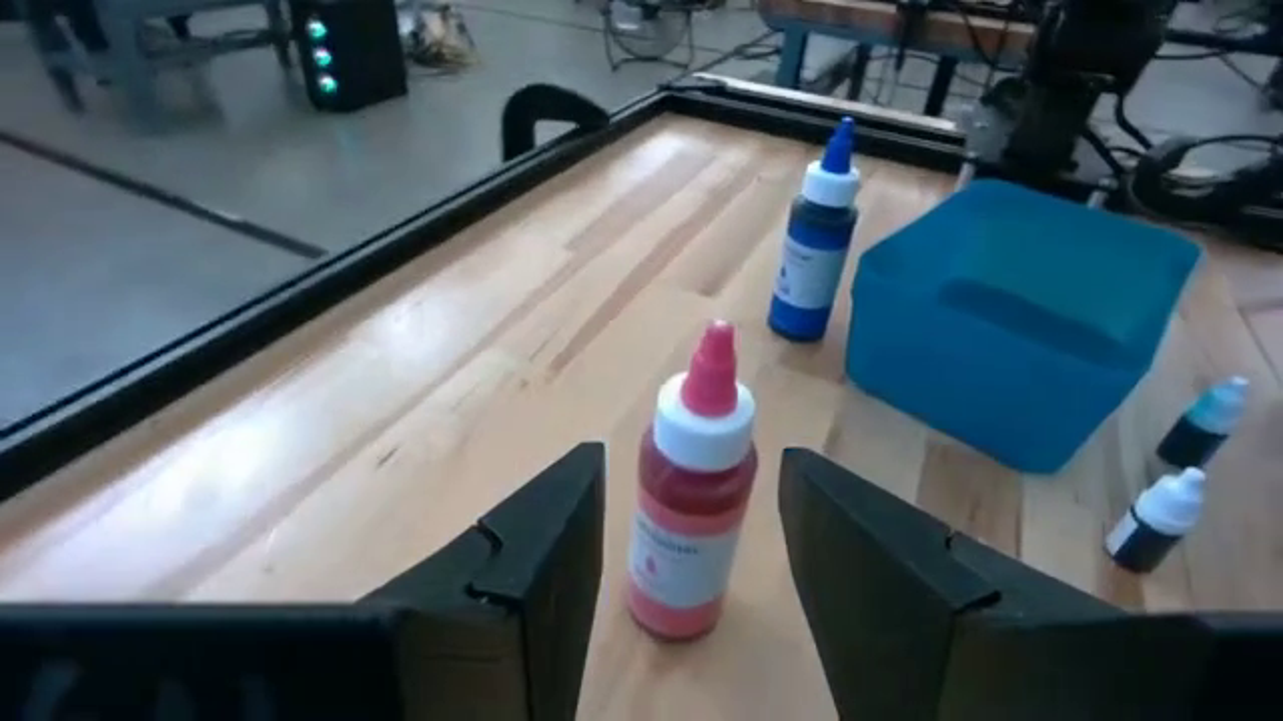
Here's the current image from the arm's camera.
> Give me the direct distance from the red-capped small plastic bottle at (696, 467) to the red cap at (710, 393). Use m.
~0.021 m
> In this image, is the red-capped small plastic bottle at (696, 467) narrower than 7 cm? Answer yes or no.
yes
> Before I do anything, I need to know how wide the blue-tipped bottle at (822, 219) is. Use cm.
~3.3 cm
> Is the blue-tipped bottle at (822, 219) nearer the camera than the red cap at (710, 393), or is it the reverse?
the red cap
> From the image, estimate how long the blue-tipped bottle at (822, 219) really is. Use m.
~0.119 m
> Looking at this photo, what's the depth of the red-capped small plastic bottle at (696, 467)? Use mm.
~174 mm
